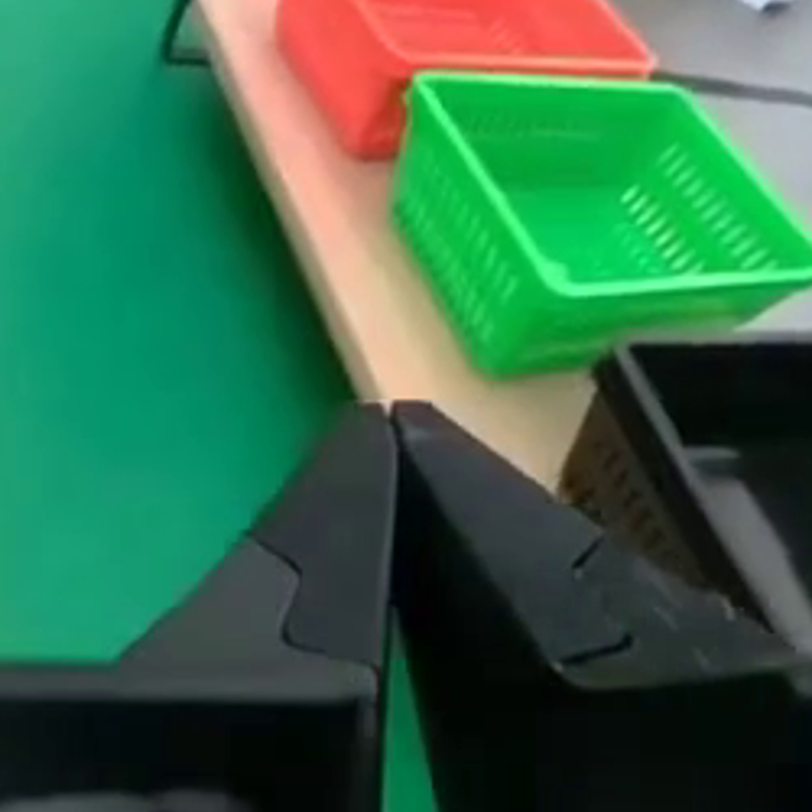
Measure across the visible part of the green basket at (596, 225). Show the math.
Physical size ≈ 16.0 cm
Edges: (397, 224), (800, 224)
Size in pixels = 800 − 397 = 403 px
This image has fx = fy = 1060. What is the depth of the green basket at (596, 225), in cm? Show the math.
Depth = focal length × physical size ÷ size in pixels = 1060 × 16.0 ÷ 403 = 42.1 cm
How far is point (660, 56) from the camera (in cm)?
264.0
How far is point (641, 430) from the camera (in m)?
0.308
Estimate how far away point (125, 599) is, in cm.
33.2
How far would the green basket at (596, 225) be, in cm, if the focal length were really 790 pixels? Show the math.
Depth = focal length × physical size ÷ size in pixels = 790 × 16.0 ÷ 403 = 31.4 cm
